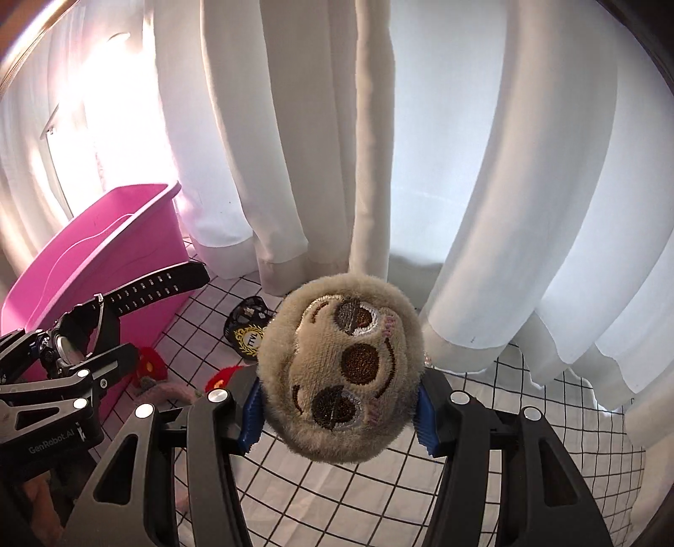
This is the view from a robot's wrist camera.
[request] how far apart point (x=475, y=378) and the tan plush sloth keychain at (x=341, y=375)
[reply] 29.6 centimetres
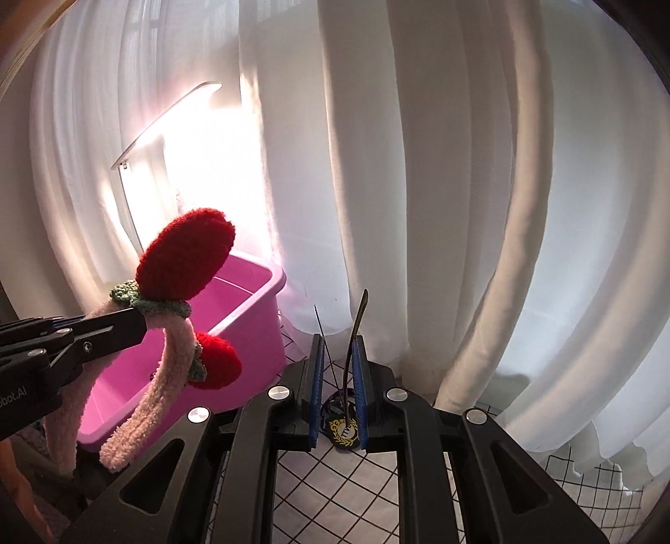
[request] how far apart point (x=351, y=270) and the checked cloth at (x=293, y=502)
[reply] 31.3 centimetres
